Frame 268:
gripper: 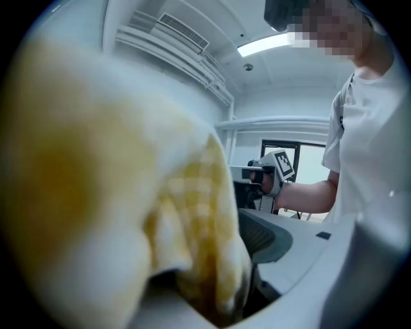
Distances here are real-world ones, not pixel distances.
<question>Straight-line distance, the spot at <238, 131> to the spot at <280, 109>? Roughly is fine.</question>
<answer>approx. 1.3 m</answer>
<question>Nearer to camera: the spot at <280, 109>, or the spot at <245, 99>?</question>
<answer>the spot at <280, 109></answer>
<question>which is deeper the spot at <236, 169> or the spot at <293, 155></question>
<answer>the spot at <293, 155></answer>
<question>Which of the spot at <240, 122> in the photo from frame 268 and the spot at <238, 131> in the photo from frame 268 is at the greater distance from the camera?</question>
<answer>the spot at <238, 131> in the photo from frame 268</answer>
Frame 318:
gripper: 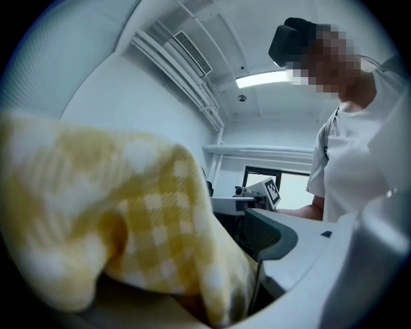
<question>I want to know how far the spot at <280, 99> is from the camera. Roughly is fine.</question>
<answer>approx. 1.8 m</answer>
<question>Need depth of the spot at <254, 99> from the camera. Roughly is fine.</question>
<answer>approx. 2.2 m</answer>
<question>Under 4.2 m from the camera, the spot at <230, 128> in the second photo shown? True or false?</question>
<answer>true</answer>
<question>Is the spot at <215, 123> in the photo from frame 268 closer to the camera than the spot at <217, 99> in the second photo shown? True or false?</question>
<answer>false</answer>
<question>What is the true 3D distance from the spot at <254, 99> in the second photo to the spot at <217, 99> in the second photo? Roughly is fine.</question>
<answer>approx. 1.0 m</answer>
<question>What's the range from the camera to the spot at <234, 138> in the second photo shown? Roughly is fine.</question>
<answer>approx. 2.8 m</answer>
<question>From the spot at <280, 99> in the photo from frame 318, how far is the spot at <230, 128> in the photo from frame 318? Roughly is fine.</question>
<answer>approx. 1.7 m</answer>
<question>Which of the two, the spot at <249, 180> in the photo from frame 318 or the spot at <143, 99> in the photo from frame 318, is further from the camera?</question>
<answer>the spot at <249, 180> in the photo from frame 318</answer>
